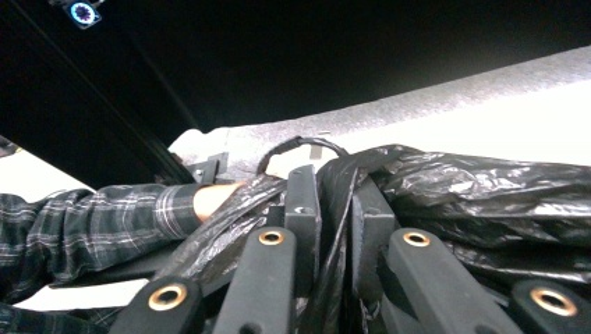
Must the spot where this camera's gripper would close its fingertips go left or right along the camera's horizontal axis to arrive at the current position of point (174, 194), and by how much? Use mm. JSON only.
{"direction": "left", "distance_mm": 154}

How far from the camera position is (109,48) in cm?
101.6

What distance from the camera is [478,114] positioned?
0.41 m

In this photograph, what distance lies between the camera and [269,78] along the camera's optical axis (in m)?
1.13

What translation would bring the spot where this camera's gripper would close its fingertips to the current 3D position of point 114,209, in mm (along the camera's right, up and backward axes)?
(-233, -47, -264)

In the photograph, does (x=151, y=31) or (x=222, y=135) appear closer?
(x=151, y=31)

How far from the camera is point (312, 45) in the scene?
3.349 feet

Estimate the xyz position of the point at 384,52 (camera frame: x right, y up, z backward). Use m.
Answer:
(0.303, 0.391, -1.028)

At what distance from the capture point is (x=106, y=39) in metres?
1.00

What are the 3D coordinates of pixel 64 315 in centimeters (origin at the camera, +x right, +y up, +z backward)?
(-29.0, -18.7, -37.9)

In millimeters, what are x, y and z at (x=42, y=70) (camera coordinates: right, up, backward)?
(-777, 298, -925)

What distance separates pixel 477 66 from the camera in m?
1.05

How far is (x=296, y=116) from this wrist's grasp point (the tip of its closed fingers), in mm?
1189

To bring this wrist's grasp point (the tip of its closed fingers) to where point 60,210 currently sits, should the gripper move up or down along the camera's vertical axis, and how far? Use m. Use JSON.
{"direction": "down", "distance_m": 0.050}

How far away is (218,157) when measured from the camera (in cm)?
153.3

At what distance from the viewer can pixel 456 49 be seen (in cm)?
100.7

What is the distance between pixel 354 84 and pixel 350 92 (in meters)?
0.04

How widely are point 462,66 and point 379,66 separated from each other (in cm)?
28.6

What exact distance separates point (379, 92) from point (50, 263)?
108.5 centimetres

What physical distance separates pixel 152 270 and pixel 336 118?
1.01 m

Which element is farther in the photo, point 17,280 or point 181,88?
point 181,88

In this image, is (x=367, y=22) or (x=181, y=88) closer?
(x=367, y=22)

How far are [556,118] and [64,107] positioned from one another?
4.160 feet

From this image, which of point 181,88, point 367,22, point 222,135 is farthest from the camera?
point 222,135

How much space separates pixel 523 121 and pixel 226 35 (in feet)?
2.95

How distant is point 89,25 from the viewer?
935 millimetres

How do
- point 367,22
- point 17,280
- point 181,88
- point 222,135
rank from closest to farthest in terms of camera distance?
point 17,280, point 367,22, point 181,88, point 222,135
